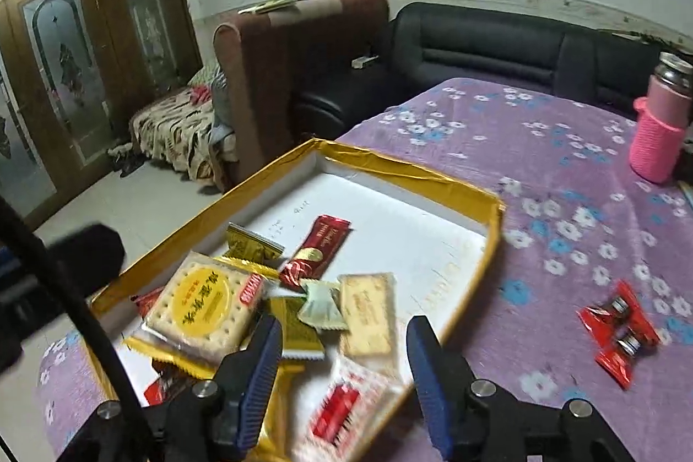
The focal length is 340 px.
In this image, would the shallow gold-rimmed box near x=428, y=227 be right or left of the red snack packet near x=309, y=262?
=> right
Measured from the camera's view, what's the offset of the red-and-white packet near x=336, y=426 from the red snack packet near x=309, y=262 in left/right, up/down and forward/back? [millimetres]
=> 24 right, 90 down, 99 back
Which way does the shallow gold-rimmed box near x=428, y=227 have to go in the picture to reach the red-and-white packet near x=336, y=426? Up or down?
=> down
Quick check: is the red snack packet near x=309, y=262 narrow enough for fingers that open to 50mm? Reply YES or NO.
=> YES.
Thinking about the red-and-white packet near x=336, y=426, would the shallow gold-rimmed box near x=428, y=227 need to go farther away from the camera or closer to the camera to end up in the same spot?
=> closer
